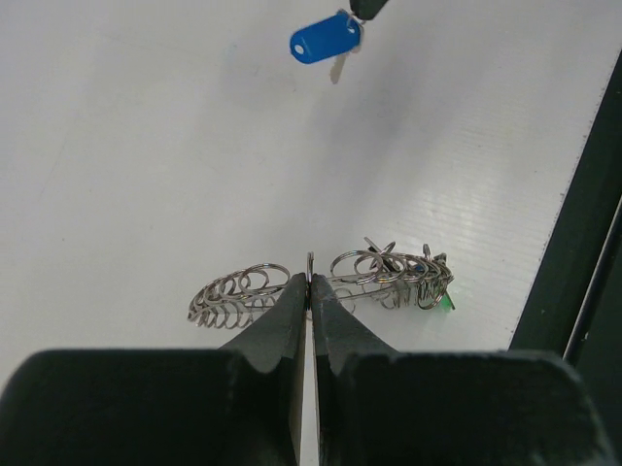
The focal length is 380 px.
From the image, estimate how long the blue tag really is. 1.8 in
